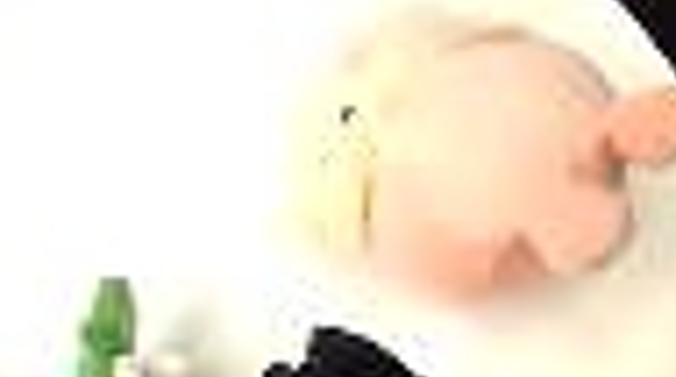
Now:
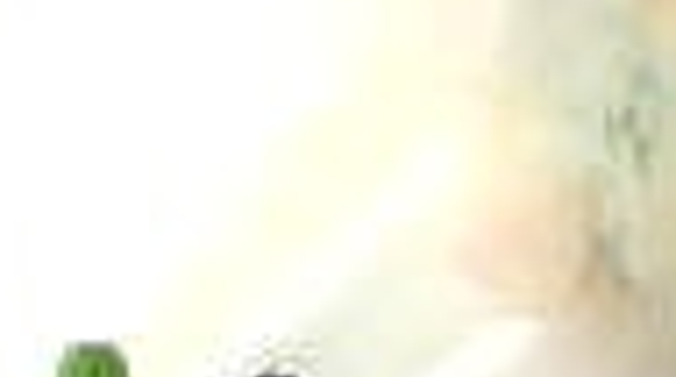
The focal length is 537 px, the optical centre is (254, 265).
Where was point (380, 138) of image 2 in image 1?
[254, 183]
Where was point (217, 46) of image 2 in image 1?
[167, 128]
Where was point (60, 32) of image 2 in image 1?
[57, 106]
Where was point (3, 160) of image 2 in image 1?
[16, 193]
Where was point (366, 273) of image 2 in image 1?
[246, 250]
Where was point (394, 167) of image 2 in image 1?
[260, 197]
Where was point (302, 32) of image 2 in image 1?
[216, 124]
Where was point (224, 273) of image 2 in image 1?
[174, 256]
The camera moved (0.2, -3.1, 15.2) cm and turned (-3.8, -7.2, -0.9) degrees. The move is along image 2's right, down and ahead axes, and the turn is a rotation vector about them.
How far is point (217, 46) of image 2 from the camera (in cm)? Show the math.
Same point in image 1: (167, 128)
Lens distortion: too large to triangulate
Estimated depth: about 20.6 cm
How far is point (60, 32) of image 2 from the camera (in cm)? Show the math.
Same point in image 1: (57, 106)
Lens distortion: too large to triangulate
Estimated depth: about 28.9 cm
